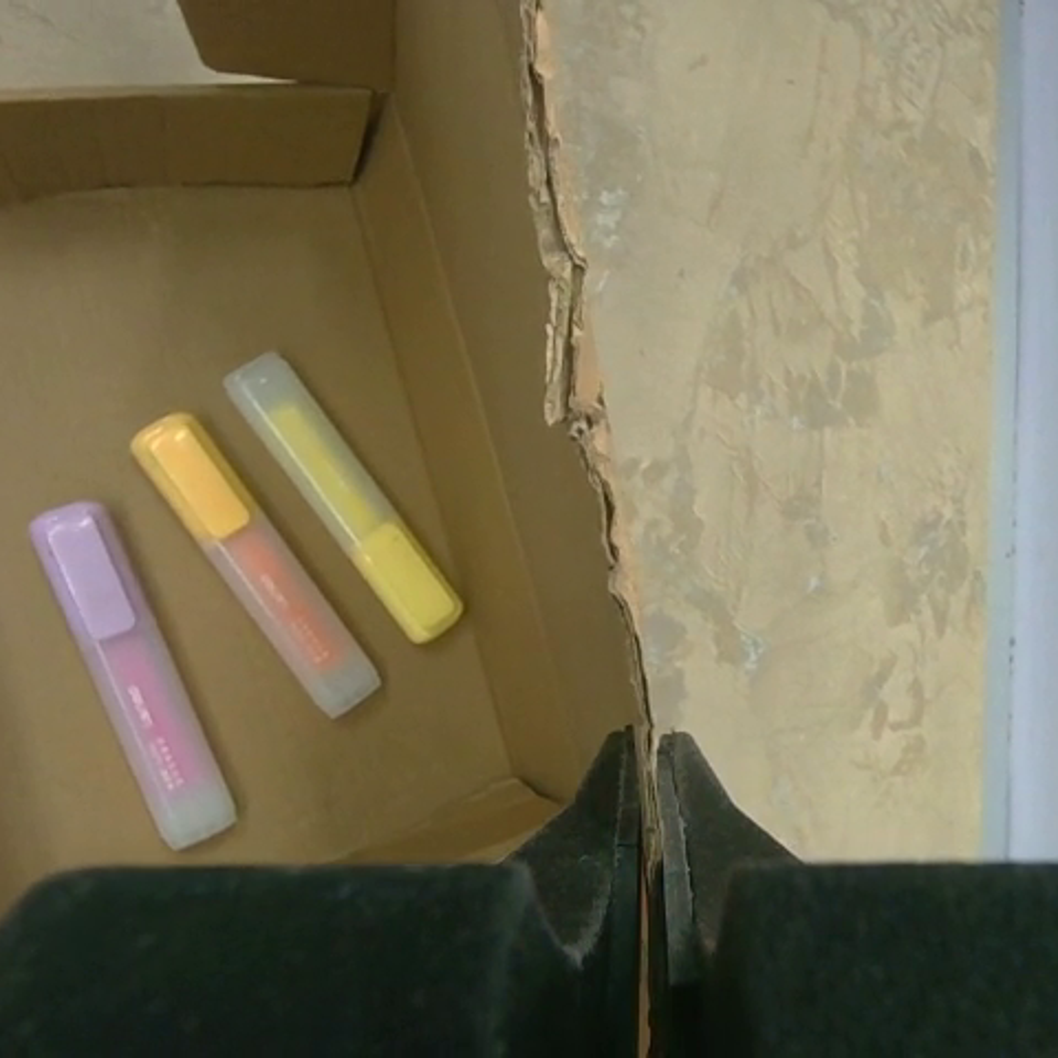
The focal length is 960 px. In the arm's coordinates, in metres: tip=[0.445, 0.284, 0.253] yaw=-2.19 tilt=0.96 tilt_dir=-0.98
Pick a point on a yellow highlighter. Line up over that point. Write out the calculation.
Yellow highlighter: at (287, 419)
Where the gripper would land: (377, 649)
Offset right in the picture ~ -0.032 m
Offset up in the picture ~ 0.080 m
Picture right, in the arm's axes = (cos(yaw), sin(yaw)) = (cos(-2.19), sin(-2.19)) = (-0.580, -0.814)
Picture up, in the arm's axes = (-sin(yaw), cos(yaw)) = (0.814, -0.580)
Move = offset right * picture right + offset up * picture up = -0.032 * (-0.580, -0.814) + 0.080 * (0.814, -0.580) = (0.084, -0.020) m
Goal = tip + move = (0.445, 0.284) + (0.084, -0.020) = (0.529, 0.264) m
Length of the move = sqrt(0.084**2 + (-0.020)**2) = 0.086 m
Lined up before the move (within 0.02 m)? 0.086 >= 0.02, so no
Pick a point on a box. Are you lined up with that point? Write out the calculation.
Box: at (7, 263)
Where the gripper would land: (377, 649)
Offset right in the picture ~ -0.119 m
Offset up in the picture ~ 0.127 m
Picture right, in the arm's axes = (cos(yaw), sin(yaw)) = (cos(-2.19), sin(-2.19)) = (-0.580, -0.814)
Picture up, in the arm's axes = (-sin(yaw), cos(yaw)) = (0.814, -0.580)
Move = offset right * picture right + offset up * picture up = -0.119 * (-0.580, -0.814) + 0.127 * (0.814, -0.580) = (0.172, 0.023) m
Goal = tip + move = (0.445, 0.284) + (0.172, 0.023) = (0.617, 0.307) m
Length of the move = sqrt(0.172**2 + 0.023**2) = 0.174 m
Lined up (within 0.02 m)? 0.174 >= 0.02, so no
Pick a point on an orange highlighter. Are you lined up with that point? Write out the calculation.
Orange highlighter: at (177, 452)
Where the gripper would land: (377, 649)
Offset right in the picture ~ -0.066 m
Offset up in the picture ~ 0.066 m
Picture right, in the arm's axes = (cos(yaw), sin(yaw)) = (cos(-2.19), sin(-2.19)) = (-0.580, -0.814)
Picture up, in the arm's axes = (-sin(yaw), cos(yaw)) = (0.814, -0.580)
Move = offset right * picture right + offset up * picture up = -0.066 * (-0.580, -0.814) + 0.066 * (0.814, -0.580) = (0.092, 0.015) m
Goal = tip + move = (0.445, 0.284) + (0.092, 0.015) = (0.537, 0.299) m
Length of the move = sqrt(0.092**2 + 0.015**2) = 0.093 m
Lined up (within 0.02 m)? 0.093 >= 0.02, so no
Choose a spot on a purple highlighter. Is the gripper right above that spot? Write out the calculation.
Purple highlighter: at (73, 530)
Where the gripper would land: (377, 649)
Offset right in the picture ~ -0.096 m
Offset up in the picture ~ 0.040 m
Picture right, in the arm's axes = (cos(yaw), sin(yaw)) = (cos(-2.19), sin(-2.19)) = (-0.580, -0.814)
Picture up, in the arm's axes = (-sin(yaw), cos(yaw)) = (0.814, -0.580)
Move = offset right * picture right + offset up * picture up = -0.096 * (-0.580, -0.814) + 0.040 * (0.814, -0.580) = (0.088, 0.055) m
Goal = tip + move = (0.445, 0.284) + (0.088, 0.055) = (0.533, 0.339) m
Length of the move = sqrt(0.088**2 + 0.055**2) = 0.104 m
Lined up (within 0.02 m)? 0.104 >= 0.02, so no
